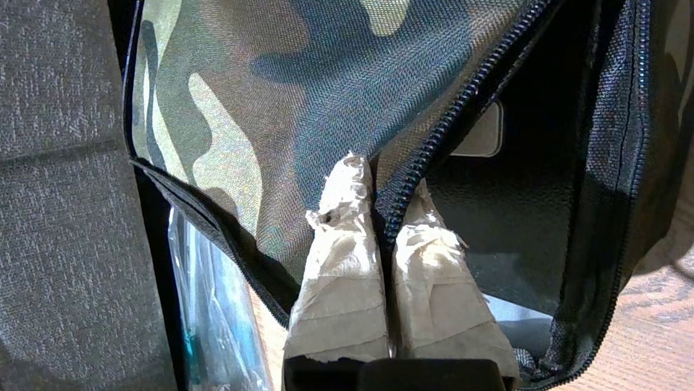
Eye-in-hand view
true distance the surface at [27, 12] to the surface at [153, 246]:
0.352 meters
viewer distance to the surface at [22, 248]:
0.504 meters
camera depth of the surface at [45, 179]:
0.512 meters
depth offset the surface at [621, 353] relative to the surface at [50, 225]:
-0.228 meters
